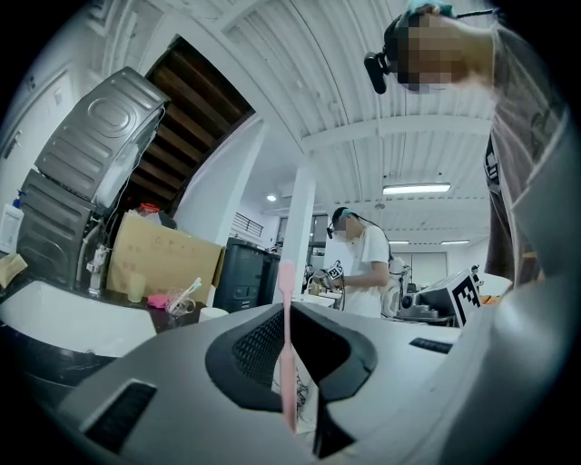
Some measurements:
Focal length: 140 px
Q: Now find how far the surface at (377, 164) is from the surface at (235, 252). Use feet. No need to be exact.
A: approximately 8ft
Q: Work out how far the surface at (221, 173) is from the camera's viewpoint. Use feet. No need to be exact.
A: approximately 4ft
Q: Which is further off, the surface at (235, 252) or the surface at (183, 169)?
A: the surface at (183, 169)
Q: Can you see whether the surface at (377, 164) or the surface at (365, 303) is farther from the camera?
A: the surface at (377, 164)
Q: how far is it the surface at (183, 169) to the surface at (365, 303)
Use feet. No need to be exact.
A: approximately 8ft
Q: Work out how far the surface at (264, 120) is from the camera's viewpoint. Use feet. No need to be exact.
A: approximately 4ft
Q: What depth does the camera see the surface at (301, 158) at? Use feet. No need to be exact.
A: approximately 6ft
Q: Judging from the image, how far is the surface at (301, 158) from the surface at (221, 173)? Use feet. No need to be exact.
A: approximately 4ft
